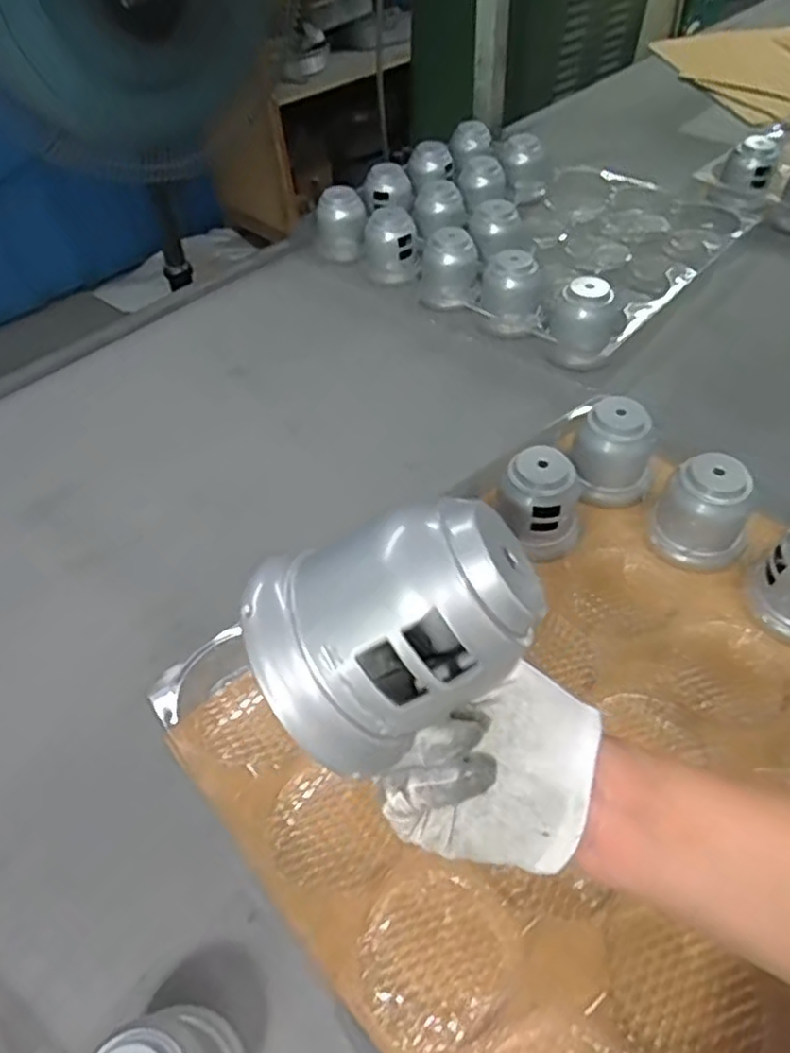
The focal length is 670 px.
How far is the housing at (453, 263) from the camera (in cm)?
90.4
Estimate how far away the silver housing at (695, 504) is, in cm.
59.9
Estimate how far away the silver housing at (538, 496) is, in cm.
61.1
